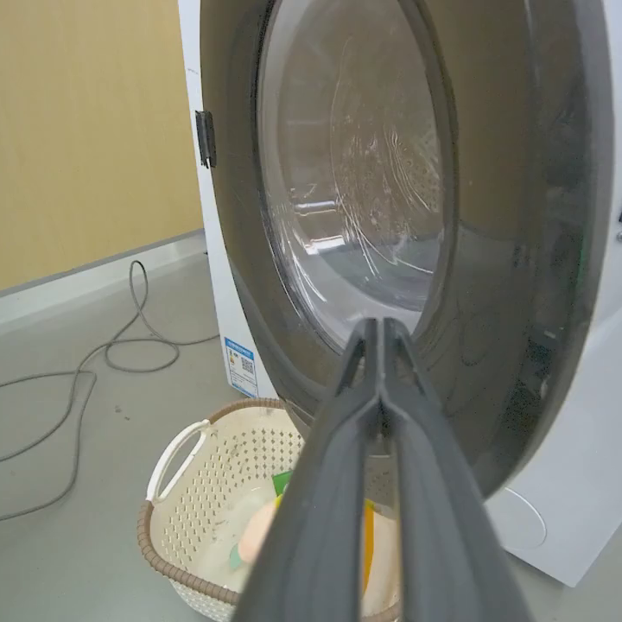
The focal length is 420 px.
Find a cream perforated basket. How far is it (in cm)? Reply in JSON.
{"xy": [247, 447], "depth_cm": 59.8}
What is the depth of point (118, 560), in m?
0.535
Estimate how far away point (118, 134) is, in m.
0.976
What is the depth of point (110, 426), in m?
0.720
